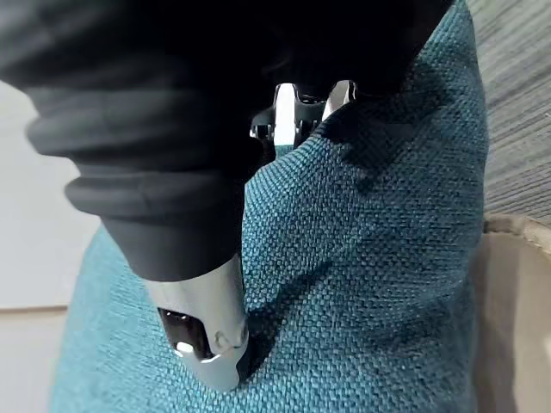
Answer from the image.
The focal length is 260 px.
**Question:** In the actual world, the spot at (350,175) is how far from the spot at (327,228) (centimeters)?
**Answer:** 2 cm

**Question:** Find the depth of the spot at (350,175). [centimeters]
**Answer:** 10 cm

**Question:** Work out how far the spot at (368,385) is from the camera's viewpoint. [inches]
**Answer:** 3 in

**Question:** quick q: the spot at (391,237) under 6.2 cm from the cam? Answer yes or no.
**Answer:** No

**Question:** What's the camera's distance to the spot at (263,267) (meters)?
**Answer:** 0.09 m

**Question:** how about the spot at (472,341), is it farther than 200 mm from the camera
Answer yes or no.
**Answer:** No

